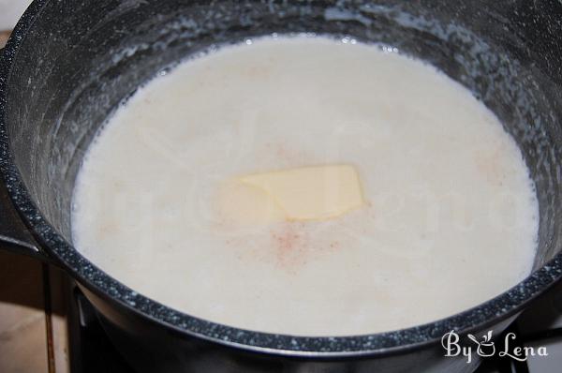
The butter pat vs the white liquid in pot: which is larger in real life? Answer: the white liquid in pot
